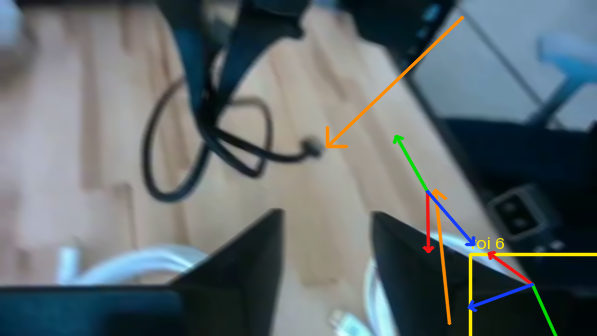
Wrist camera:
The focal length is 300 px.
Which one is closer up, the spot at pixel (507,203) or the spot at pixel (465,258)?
the spot at pixel (465,258)
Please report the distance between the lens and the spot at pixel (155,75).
36.9 cm
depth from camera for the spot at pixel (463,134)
43.0 cm
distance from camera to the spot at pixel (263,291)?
7.5 cm
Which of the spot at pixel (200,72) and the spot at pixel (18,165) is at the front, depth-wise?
the spot at pixel (200,72)
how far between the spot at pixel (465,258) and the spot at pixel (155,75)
39.5 cm
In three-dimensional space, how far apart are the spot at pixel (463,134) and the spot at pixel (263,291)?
43.7 cm
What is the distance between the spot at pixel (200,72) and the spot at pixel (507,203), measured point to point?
34.1 cm
